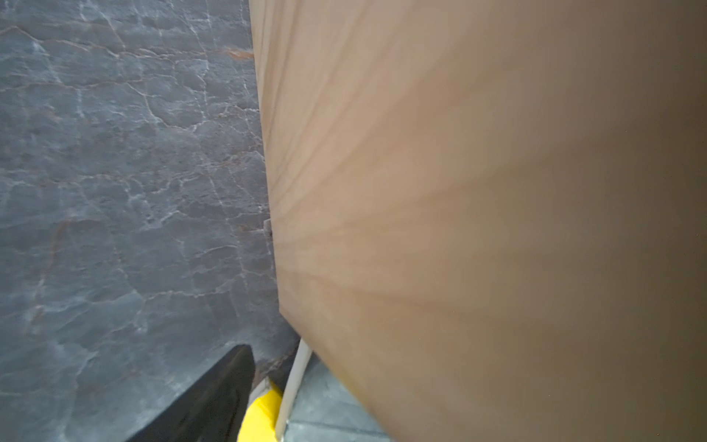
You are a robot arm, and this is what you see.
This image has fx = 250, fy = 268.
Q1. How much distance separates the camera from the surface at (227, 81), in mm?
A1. 140 millimeters.

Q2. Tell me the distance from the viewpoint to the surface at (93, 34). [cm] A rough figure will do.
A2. 12 centimeters.

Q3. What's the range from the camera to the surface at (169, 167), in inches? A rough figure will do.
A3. 5 inches.

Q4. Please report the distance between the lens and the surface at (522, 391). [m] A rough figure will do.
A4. 0.04 meters.

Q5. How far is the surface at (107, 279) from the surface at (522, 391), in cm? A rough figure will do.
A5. 15 centimeters.

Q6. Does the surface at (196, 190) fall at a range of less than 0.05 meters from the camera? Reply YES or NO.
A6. NO.

